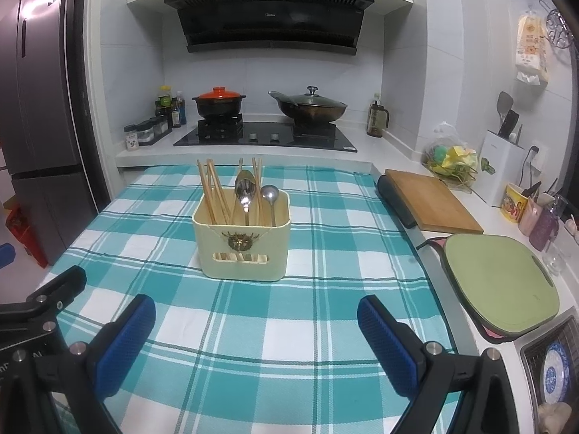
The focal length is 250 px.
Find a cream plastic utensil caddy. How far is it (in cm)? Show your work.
Position in the image: (264, 243)
Edge pixels: (196, 240), (289, 235)
Span in pixels = √((289 - 196)² + (240 - 235)²) = 93 px
Physical span ≈ 15.5 cm
Depth = focal length × physical span / span in pixels = 250 × 15.5 / 93 = 41.7 cm
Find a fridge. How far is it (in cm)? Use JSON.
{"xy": [44, 192], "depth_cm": 99.2}
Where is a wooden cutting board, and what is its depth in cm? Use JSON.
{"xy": [435, 210], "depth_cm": 49.4}
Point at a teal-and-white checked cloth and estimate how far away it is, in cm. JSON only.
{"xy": [244, 373], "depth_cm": 29.9}
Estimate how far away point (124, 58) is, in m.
0.801
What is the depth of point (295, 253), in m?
0.505
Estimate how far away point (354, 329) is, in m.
0.349
